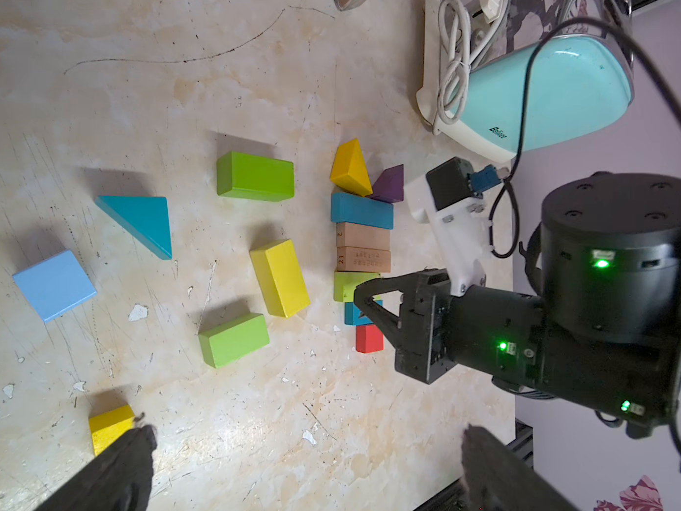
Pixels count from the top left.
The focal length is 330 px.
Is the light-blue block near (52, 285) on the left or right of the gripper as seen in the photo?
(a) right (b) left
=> b
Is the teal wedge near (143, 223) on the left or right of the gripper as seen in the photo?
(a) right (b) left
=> b
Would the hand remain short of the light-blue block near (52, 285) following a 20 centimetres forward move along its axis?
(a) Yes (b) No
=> b
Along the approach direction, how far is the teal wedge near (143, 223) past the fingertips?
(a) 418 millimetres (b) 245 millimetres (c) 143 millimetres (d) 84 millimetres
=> c
